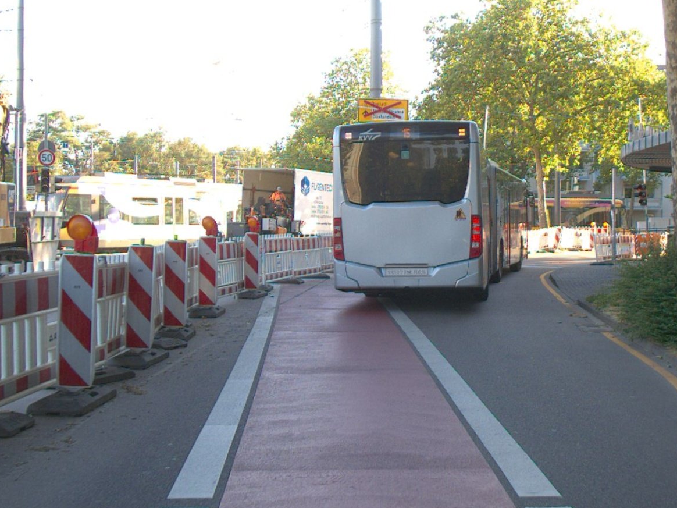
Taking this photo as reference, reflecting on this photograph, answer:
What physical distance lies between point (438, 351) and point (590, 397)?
2.95 metres

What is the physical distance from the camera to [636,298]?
11.6m

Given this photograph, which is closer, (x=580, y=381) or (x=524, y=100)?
(x=580, y=381)

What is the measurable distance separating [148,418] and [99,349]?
1.61 m

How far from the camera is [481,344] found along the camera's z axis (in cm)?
1149

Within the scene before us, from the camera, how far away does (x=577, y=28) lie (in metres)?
47.3

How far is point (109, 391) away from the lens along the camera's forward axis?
26.3 ft

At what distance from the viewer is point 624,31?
1899 inches

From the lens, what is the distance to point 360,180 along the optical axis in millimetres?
15132

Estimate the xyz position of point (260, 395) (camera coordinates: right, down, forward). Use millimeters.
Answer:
(-676, 1171, 8328)

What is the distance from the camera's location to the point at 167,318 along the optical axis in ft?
39.3

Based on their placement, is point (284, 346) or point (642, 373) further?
point (284, 346)

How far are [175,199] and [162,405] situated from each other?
3904 cm

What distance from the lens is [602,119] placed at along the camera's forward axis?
156ft

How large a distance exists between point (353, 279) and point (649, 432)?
8607mm

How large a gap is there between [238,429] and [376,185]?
8456 mm

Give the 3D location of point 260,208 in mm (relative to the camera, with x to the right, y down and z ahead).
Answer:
(-2707, -1542, 33152)

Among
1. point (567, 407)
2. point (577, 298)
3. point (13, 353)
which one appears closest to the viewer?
point (13, 353)

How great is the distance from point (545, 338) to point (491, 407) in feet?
15.1

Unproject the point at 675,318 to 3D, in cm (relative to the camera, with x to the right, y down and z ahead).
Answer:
(399, 74, 1091)

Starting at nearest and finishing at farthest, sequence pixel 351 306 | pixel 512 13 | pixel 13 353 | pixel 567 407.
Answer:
pixel 13 353
pixel 567 407
pixel 351 306
pixel 512 13

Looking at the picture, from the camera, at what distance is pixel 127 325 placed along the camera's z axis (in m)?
9.74

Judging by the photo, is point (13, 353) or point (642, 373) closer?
point (13, 353)
